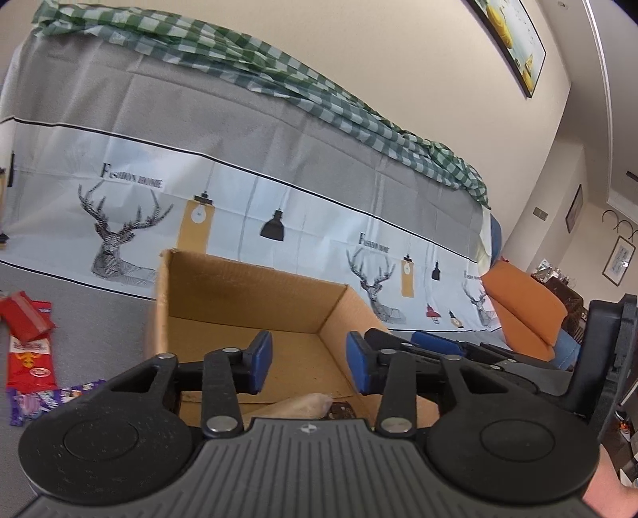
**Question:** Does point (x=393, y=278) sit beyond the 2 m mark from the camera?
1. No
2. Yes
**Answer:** 1. No

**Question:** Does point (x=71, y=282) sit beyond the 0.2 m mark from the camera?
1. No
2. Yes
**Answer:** 2. Yes

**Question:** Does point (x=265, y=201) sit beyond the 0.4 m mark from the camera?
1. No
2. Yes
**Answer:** 2. Yes

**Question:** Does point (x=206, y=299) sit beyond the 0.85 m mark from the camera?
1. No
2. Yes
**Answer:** 1. No

